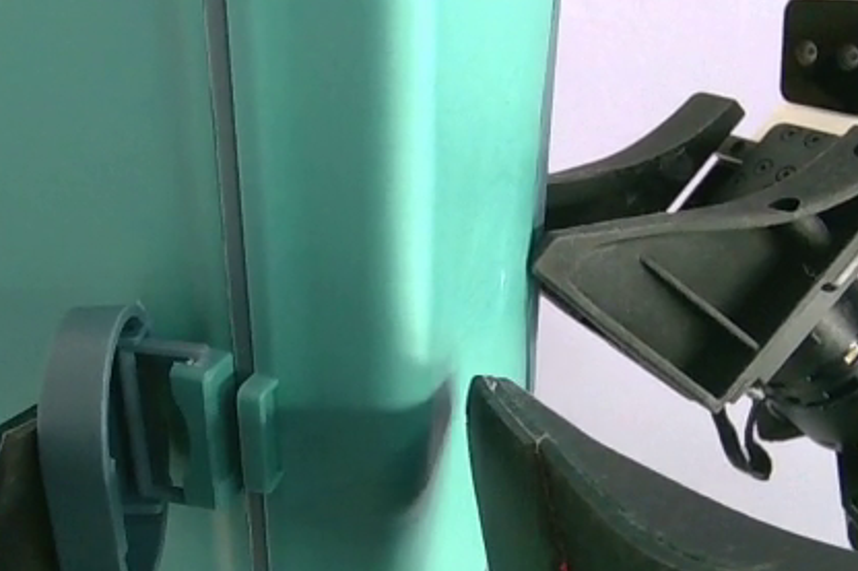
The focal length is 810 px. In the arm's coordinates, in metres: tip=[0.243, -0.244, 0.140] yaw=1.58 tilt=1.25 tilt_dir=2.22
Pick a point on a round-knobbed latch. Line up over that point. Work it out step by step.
Round-knobbed latch: at (147, 468)
Where the gripper would land: (288, 393)
Gap right in the image ≈ -0.031 m
Gap up in the image ≈ -0.002 m
Image right, in the arm's axes = (cos(yaw), sin(yaw)) = (cos(1.58), sin(1.58)) = (-0.009, 1.000)
Image up, in the arm's axes = (-sin(yaw), cos(yaw)) = (-1.000, -0.009)
Move = gap right * image right + gap up * image up = -0.031 * (-0.009, 1.000) + (-0.002) * (-1.000, -0.009) = (0.002, -0.031) m
Target = tip + move = (0.243, -0.244) + (0.002, -0.031) = (0.245, -0.275) m
Length of the move = sqrt(0.002^2 + (-0.031)^2) = 0.031 m
Lined up before moving (within 0.02 m)? 0.031 >= 0.02, so no
